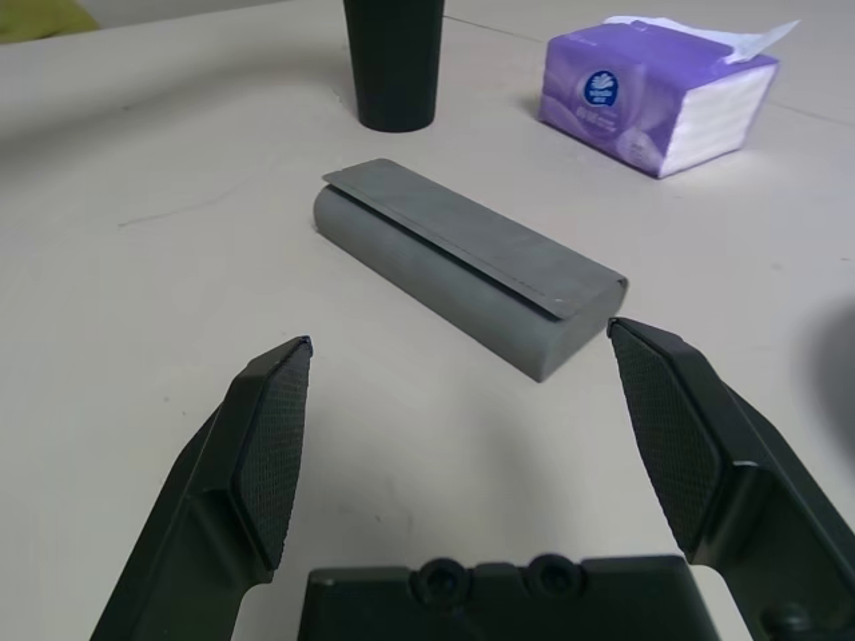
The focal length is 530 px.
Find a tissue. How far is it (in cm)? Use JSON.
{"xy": [663, 94], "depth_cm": 31.7}
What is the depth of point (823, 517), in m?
0.068
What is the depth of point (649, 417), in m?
0.106
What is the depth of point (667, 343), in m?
0.106
